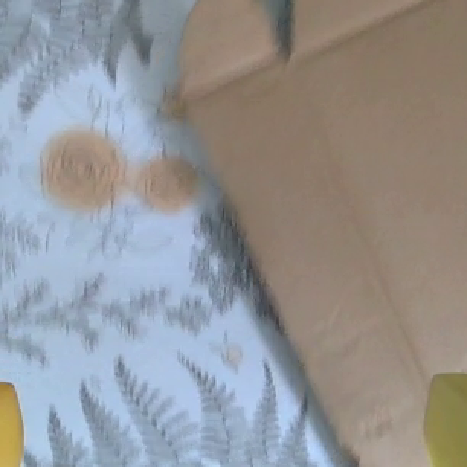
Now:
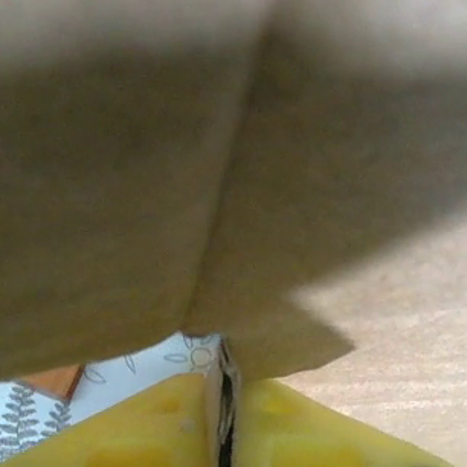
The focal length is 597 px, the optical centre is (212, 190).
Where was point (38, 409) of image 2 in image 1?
out of view
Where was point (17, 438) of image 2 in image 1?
[97, 9]
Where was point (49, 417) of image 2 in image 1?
out of view
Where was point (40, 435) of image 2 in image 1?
[115, 10]
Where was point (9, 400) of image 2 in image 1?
out of view
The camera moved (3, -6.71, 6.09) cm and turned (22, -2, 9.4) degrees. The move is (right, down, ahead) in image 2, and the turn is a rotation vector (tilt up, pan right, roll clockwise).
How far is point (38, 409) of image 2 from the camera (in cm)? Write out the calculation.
Same point in image 1: out of view, so can't triangulate
Estimated depth ≈ 25.4 cm
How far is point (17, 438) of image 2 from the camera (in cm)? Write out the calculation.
Same point in image 1: (97, 9)
Lens distortion: small
Without the rotation = (97, 9) rotated by (-22, 2, -9.4) degrees = (114, 262)
Parallax in y = 262 − 438 = -176 px
Pixels from centre = 262 − 190 = 72 px
Depth = (focal length × move down − pixels from centre × move ahead) / parallax = (597 × (-6.71) − 72 × 6.09) / (-176) = (-4005.87 − 438.48) / (-176) = -4444.35 / (-176) = 25.3 cm
